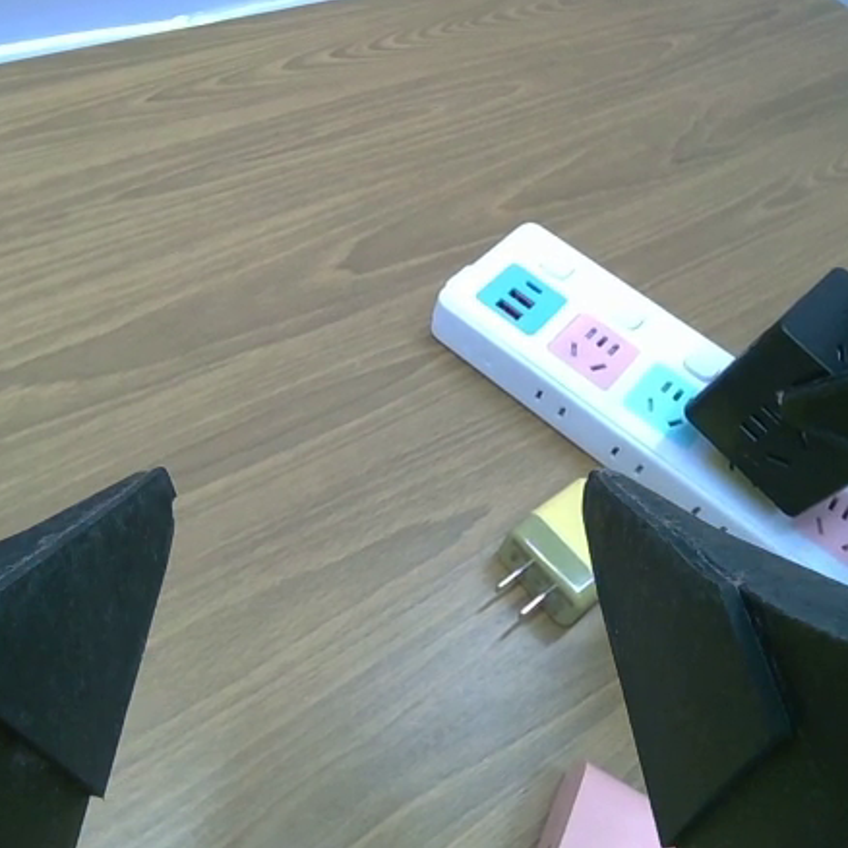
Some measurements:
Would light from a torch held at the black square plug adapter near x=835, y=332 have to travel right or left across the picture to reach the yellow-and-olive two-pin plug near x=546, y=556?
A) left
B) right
A

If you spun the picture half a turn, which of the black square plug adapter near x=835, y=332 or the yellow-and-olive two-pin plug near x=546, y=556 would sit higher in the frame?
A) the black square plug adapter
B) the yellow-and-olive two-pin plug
B

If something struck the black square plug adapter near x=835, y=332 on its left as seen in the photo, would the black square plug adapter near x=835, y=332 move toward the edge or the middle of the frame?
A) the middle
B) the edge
B

